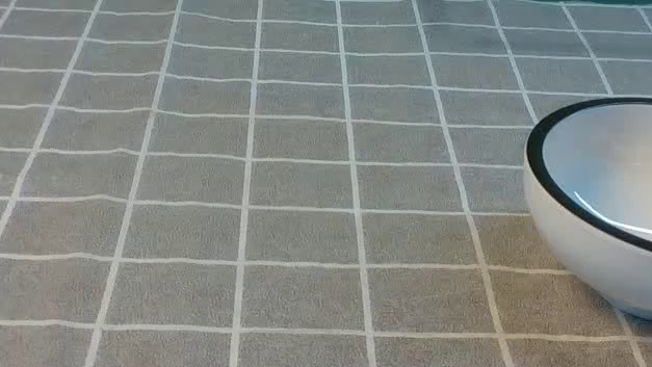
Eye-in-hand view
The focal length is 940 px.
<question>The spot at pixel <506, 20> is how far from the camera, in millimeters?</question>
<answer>583 mm</answer>
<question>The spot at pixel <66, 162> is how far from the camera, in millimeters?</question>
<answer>420 mm</answer>
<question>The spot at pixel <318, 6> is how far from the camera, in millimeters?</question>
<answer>586 mm</answer>
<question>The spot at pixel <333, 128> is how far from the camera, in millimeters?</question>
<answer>461 mm</answer>
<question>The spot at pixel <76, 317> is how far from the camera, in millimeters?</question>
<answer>336 mm</answer>
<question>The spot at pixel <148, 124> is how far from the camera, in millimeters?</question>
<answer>452 mm</answer>
